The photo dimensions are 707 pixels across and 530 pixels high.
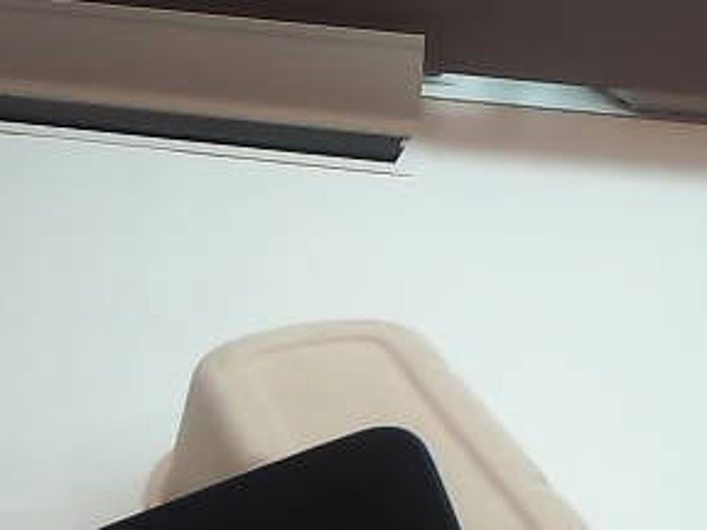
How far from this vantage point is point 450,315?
19.72 inches

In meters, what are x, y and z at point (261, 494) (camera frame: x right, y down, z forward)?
(-0.022, 0.055, 0.270)

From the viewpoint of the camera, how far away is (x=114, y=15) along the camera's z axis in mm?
778

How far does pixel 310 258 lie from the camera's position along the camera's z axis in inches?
21.83

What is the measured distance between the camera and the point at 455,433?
0.324 m

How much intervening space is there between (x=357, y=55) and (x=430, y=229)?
0.668 ft

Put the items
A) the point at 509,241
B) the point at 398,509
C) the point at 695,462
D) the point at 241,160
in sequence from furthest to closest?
the point at 241,160
the point at 509,241
the point at 695,462
the point at 398,509

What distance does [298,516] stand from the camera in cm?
26.3

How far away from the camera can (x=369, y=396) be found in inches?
13.51

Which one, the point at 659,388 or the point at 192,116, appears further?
the point at 192,116

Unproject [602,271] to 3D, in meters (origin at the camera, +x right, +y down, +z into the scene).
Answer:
(0.123, 0.003, 0.543)

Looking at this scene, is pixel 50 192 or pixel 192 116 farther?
pixel 192 116

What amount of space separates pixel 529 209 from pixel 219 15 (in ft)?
0.893

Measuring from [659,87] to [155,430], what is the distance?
47.2 cm

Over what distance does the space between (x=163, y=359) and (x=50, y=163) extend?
0.243 m

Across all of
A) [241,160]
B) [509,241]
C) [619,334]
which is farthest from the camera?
[241,160]

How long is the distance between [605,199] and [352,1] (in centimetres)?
24.5

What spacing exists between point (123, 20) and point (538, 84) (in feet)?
0.951

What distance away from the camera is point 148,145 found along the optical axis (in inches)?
27.39

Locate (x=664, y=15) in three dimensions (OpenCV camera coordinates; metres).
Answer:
(0.203, -0.163, 0.728)

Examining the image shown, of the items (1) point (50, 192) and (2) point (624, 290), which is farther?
(1) point (50, 192)

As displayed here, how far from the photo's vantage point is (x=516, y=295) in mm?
520

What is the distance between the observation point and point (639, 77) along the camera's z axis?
29.59 inches
